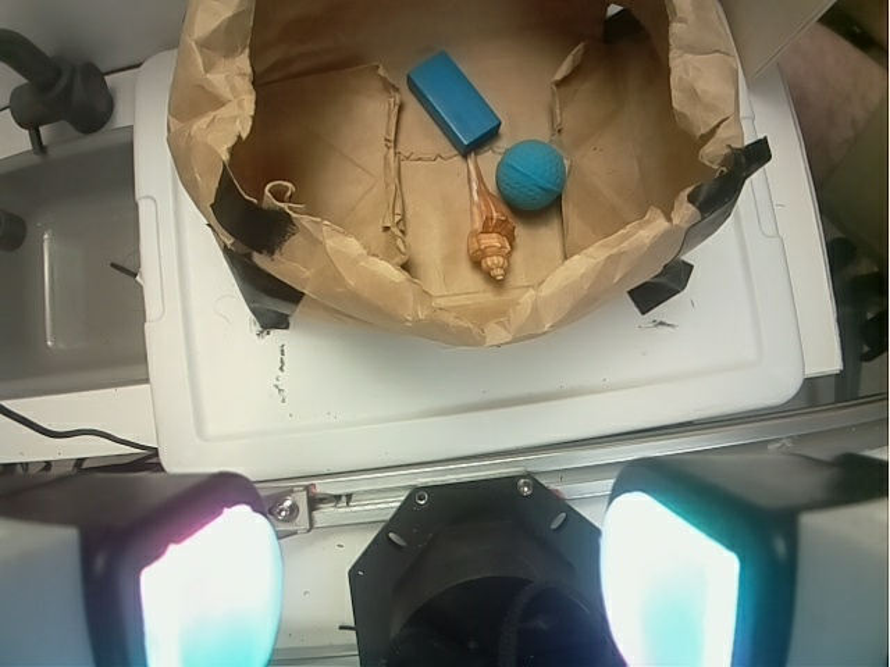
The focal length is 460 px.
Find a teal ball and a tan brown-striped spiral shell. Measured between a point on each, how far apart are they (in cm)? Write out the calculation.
Teal ball: at (531, 175), depth ≈ 25.5 cm
Tan brown-striped spiral shell: at (488, 236), depth ≈ 26.3 cm
Offset in the image plane ≈ 4.0 cm
Depth offset = 26.3 - 25.5 = 0.8 cm
Distance = √(offset in the image plane² + depth offset²) = √(4.0² + 0.8²) = 4.1 cm
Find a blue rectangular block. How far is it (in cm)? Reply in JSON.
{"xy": [454, 100], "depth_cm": 28.1}
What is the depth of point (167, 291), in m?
0.290
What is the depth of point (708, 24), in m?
0.184
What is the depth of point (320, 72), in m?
0.295
